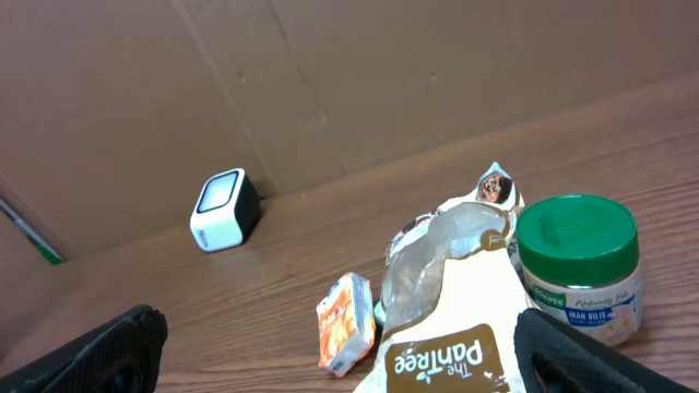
1. From end to end, how long is the orange packet? In cm, please. No need to be exact.
The real-world length of the orange packet comes to approximately 8 cm.
2. Guess how far the green-lidded round jar is from the lens. In cm, please. No need to be exact.
Relative to the camera, the green-lidded round jar sits at a depth of 22 cm.
3. Tell me the distance between the camera and the orange packet. In cm, please. No need to be exact.
The orange packet is at a depth of 29 cm.
